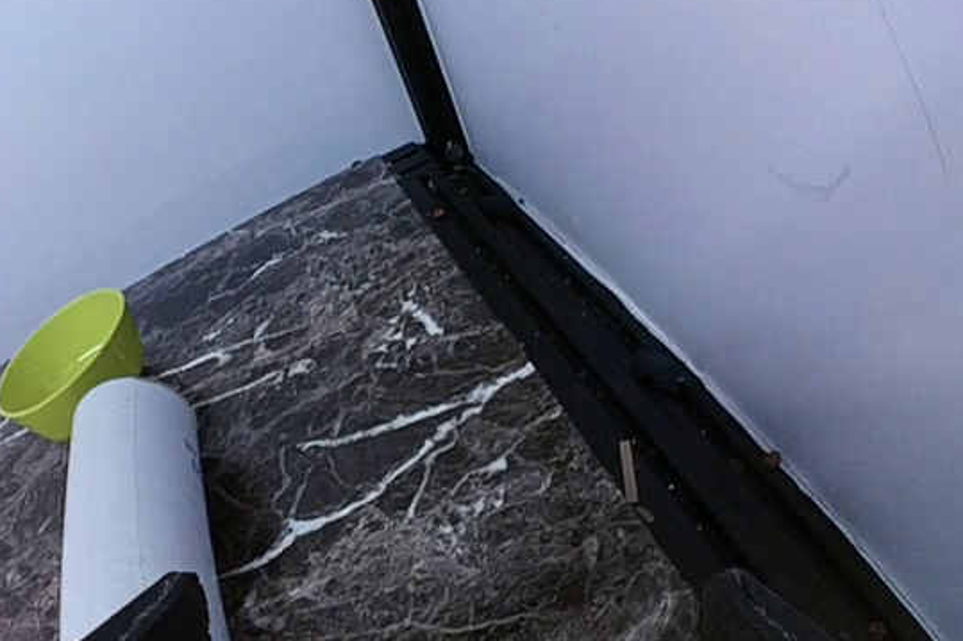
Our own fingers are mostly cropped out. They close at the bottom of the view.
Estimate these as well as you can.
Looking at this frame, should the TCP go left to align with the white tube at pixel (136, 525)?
Yes
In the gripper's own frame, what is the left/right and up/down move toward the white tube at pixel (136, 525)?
Left 11.6 cm / down 7.1 cm
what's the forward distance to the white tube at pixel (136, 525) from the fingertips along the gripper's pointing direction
7.8 cm
